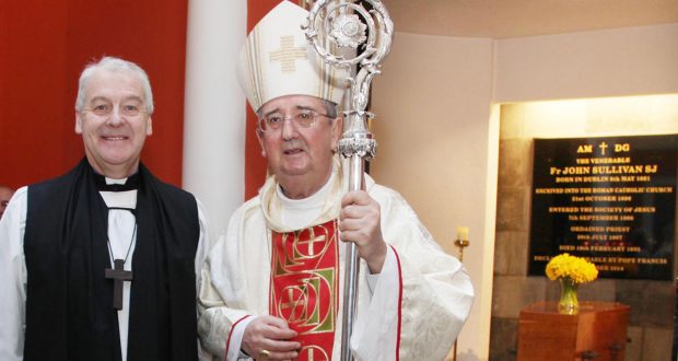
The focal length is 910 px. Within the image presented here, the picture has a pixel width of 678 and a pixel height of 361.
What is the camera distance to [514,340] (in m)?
8.73

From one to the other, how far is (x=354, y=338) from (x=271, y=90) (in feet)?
2.86

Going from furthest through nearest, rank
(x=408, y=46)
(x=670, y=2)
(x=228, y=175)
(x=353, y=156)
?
(x=408, y=46)
(x=670, y=2)
(x=228, y=175)
(x=353, y=156)

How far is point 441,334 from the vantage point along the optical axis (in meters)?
2.64

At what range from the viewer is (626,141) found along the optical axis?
850 centimetres

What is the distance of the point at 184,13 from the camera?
14.2 ft

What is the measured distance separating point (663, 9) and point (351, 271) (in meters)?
6.26

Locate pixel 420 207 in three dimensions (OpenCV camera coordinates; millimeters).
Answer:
(784, 258, 8719)

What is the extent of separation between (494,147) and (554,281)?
4.65ft

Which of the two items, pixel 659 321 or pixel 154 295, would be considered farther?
pixel 659 321

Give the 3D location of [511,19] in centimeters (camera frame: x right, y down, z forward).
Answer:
(153, -143, 804)

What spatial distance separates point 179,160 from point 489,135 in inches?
190

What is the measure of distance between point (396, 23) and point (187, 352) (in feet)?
19.7

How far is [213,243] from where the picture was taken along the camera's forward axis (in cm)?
317

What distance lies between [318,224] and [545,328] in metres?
4.19

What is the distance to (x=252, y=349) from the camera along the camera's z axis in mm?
2699

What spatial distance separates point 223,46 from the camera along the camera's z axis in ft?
13.0

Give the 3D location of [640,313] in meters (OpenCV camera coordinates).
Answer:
(2.77, 1.22, 8.32)

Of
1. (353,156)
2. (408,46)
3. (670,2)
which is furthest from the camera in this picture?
(408,46)

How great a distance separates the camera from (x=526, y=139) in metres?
8.88

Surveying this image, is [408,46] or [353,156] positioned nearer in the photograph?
[353,156]

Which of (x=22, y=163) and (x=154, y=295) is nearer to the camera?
(x=154, y=295)

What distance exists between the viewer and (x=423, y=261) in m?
2.76
